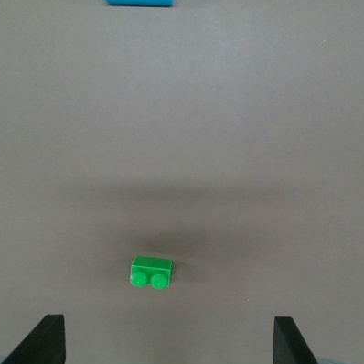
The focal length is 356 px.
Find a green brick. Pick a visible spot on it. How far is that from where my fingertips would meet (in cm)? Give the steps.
Where the fingertips would meet: pixel (170, 324), depth ≈ 16.4 cm
Green brick: pixel (151, 271), depth ≈ 56.0 cm
Ahead = object depth − fingertip depth = 56.0 − 16.4 = 39.6 cm
Right of the fingertips ≈ -5.6 cm
Down from the fingertips ≈ 6.7 cm
Straight-line distance = √(ahead² + right² + down²) = √(39.6² + (-5.6)² + 6.7²) = 40.6 cm
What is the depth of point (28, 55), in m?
0.521
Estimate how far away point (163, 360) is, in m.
0.646
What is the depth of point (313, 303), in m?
0.618
